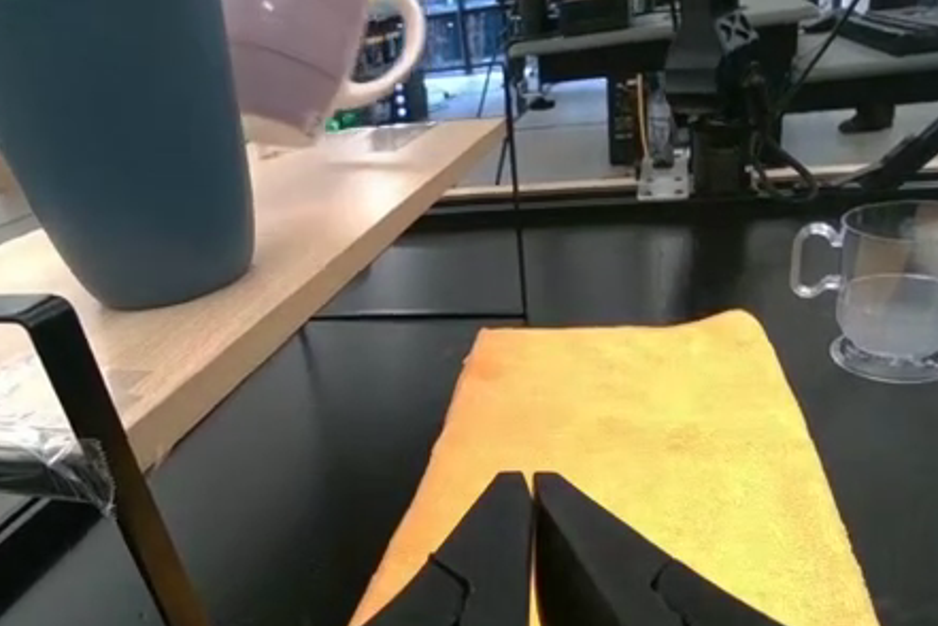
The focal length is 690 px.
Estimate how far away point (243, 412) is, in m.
0.450
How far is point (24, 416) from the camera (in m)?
0.156
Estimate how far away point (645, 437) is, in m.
0.360
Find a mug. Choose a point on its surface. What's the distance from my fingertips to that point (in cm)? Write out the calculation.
Where the fingertips would meet: pixel (530, 508), depth ≈ 11.0 cm
Mug: pixel (913, 243), depth ≈ 35.5 cm
Ahead = object depth − fingertip depth = 35.5 − 11.0 = 24.5 cm
Right of the fingertips ≈ 22.2 cm
Down from the fingertips ≈ -9.4 cm
Total distance = √(ahead² + right² + down²) = √(24.5² + 22.2² + (-9.4)²) = 34.4 cm
